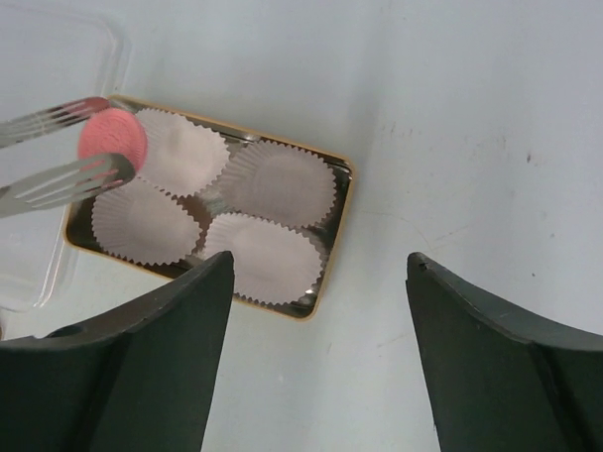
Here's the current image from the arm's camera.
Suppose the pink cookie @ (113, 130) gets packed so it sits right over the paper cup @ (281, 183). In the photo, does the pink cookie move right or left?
right
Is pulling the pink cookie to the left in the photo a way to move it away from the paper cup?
yes
